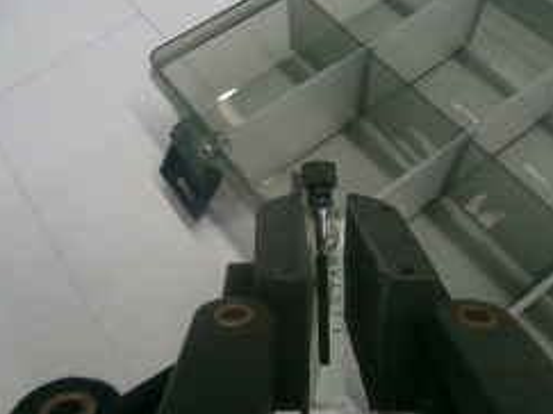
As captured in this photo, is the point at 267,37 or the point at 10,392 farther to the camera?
the point at 267,37

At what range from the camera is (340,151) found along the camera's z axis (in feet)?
0.671

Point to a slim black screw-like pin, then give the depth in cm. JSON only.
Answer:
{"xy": [319, 249], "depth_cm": 8.9}

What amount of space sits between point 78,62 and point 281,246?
0.200 meters

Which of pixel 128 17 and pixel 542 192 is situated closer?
pixel 542 192

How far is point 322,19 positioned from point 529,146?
0.097m

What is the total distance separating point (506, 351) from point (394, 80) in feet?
0.416

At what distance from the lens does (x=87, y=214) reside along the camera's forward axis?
0.202 meters

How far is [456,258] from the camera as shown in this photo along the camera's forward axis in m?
0.179

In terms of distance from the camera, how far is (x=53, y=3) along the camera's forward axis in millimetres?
260

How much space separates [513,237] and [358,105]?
78 mm

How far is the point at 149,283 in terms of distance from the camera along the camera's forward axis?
0.612 ft

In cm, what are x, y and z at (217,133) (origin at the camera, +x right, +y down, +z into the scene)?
(-1.9, -2.4, 16.4)

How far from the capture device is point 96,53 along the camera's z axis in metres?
0.242

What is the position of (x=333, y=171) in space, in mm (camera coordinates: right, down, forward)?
(11, -7, 92)

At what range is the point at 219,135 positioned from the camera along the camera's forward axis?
0.163 metres

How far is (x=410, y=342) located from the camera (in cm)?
7.3

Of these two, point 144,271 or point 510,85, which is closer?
point 144,271
